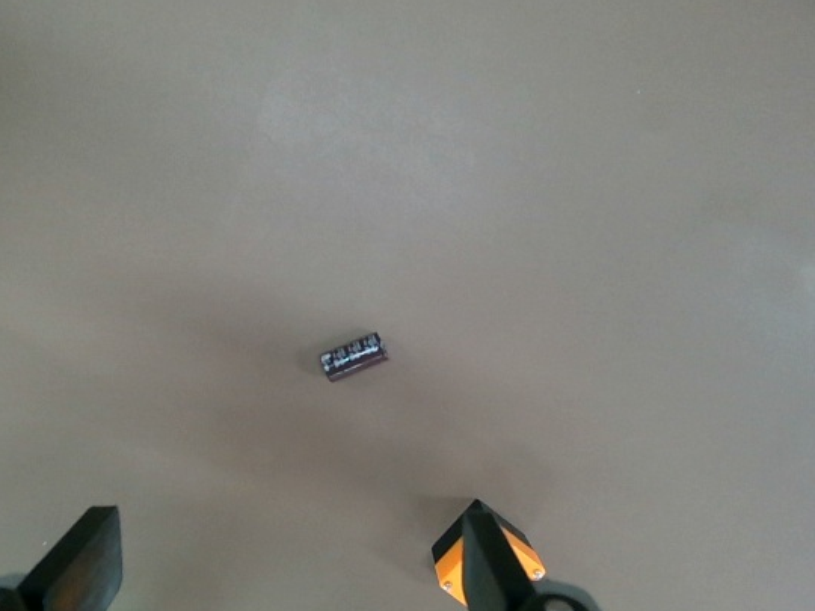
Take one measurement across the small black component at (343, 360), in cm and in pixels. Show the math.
Real span ≈ 6.2 cm
Opposite edges: (323, 369), (382, 345)
Apparent span = sqrt((382 - 323)^2 + (369 - 345)^2) = 64 px
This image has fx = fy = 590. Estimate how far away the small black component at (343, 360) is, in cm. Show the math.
Distance = focal length * real span / apparent span = 590 * 6.2 / 64 = 57.2 cm
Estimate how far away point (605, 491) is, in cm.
60.9
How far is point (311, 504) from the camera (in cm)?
61.9
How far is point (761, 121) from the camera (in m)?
0.55
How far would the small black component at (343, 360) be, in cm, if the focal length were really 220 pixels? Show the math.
Distance = focal length * real span / apparent span = 220 * 6.2 / 64 = 21.3 cm
